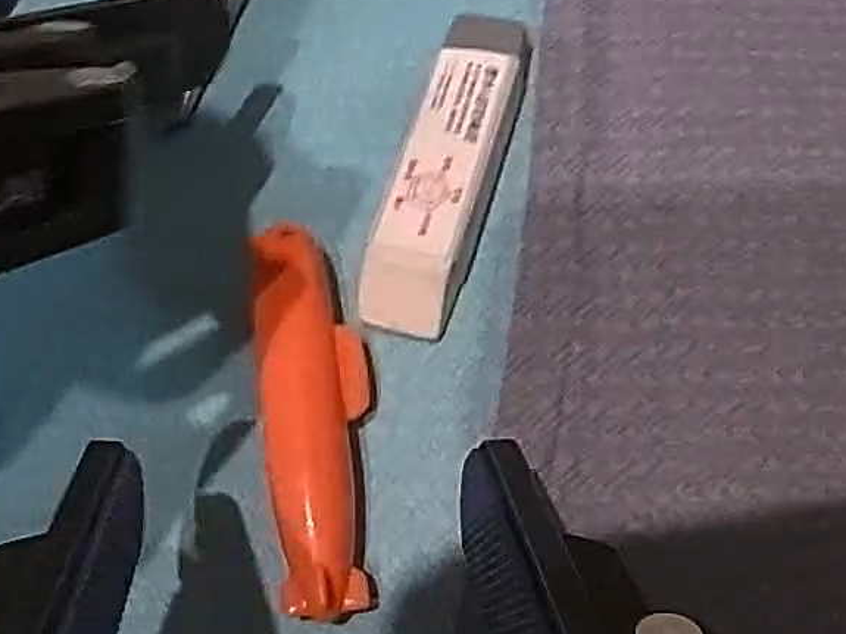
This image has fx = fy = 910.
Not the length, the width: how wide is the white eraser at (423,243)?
1.7 centimeters.
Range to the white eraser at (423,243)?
15.0 centimeters.
